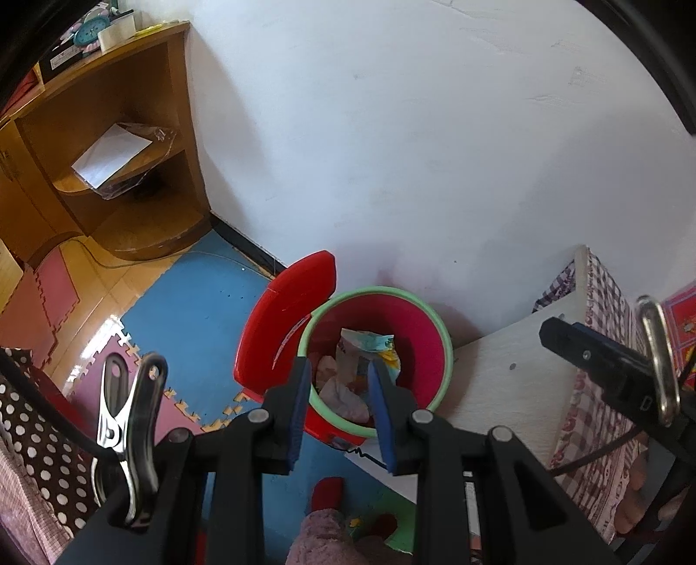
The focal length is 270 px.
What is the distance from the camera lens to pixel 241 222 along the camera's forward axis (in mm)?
791

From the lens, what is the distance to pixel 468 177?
0.995 ft

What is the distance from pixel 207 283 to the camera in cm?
87.8

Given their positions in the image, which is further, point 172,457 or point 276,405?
point 276,405

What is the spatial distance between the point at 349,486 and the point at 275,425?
0.871 m

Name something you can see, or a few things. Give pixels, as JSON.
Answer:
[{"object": "clear-wrapped white sheet", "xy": [111, 154]}]

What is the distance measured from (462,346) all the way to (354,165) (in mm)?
484

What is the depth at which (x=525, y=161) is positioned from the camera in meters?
0.232

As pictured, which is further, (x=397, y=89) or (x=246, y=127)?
(x=246, y=127)

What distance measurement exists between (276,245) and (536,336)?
69.8cm

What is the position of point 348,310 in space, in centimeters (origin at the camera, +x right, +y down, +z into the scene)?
(2.1, 2.4, 48.0)

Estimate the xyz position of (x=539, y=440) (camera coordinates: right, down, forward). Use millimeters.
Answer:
(236, 167, 209)

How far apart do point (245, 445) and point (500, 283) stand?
1.501ft

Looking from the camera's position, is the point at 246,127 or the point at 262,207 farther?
the point at 262,207

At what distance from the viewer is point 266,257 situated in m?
0.859

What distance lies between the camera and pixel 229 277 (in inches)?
35.63

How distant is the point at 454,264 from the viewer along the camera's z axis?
17.12 inches

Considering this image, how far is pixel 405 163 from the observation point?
34.6 cm
